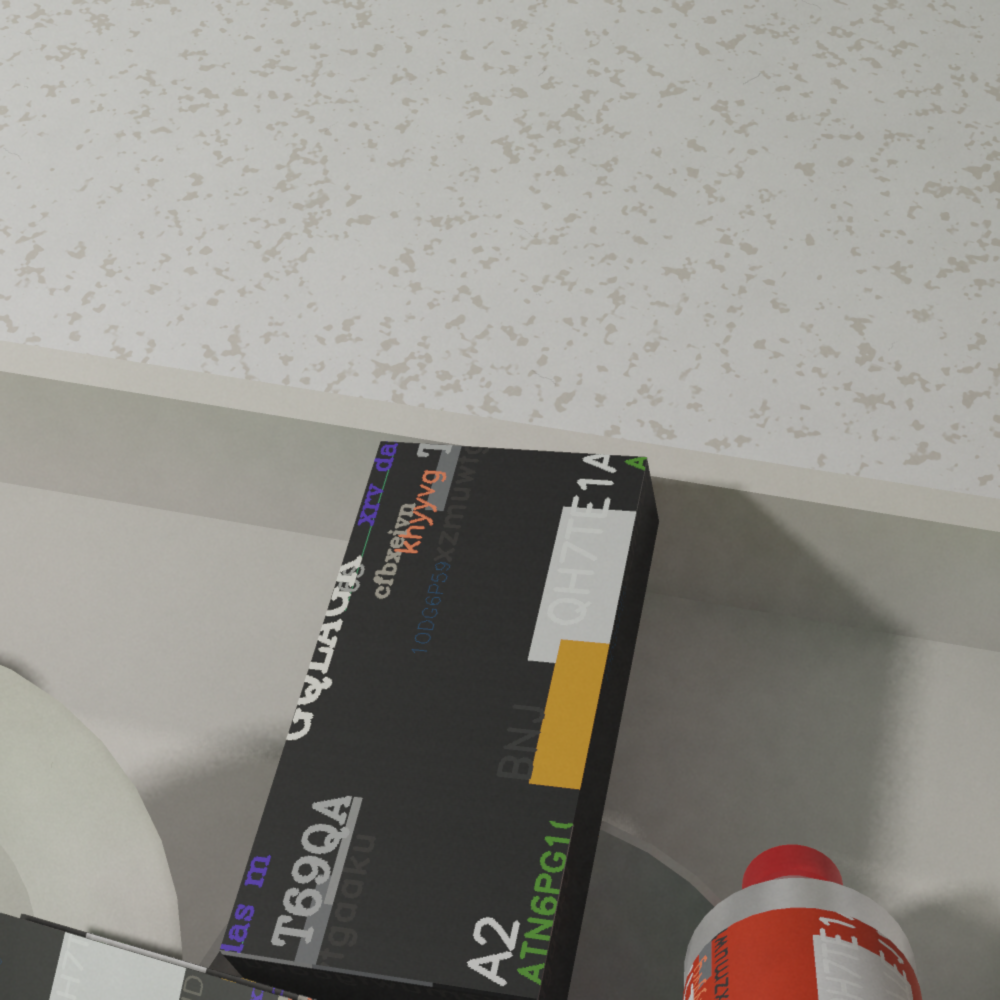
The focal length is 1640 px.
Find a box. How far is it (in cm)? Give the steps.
Pixel: (453, 732)
Edges: (301, 693), (613, 753)
Size in the image = sqrt((613 - 301)**2 + (753 - 693)**2) = 318 px
True size ~ 9.6 cm
Distance = focal length * true size / size in the image = 1640 * 9.6 / 318 = 49.5 cm
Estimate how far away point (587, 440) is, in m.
0.57
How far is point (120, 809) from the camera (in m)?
0.47
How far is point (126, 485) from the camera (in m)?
0.64
